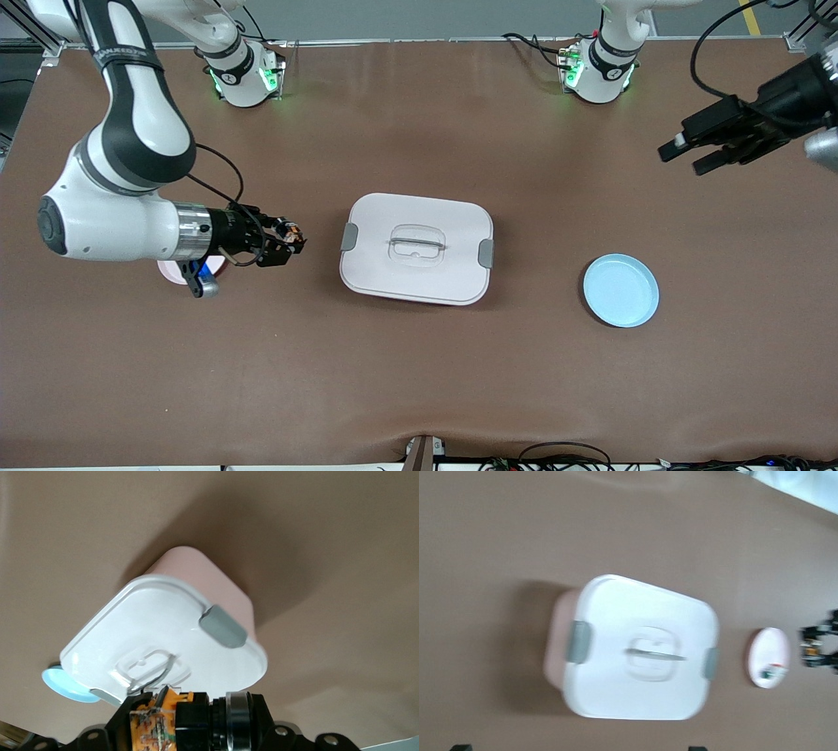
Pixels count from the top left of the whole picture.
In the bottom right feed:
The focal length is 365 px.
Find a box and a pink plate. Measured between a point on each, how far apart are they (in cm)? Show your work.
Box: pixel (640, 647), depth ≈ 63.8 cm
Pink plate: pixel (768, 658), depth ≈ 110.0 cm
Offset across the image ≈ 44.0 cm
Depth offset = 110.0 − 63.8 = 46.2 cm
Distance = √(offset across the image² + depth offset²) = √(44.0² + 46.2²) = 63.8 cm
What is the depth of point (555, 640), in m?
0.664
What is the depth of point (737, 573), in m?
1.004
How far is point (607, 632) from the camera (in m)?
0.596
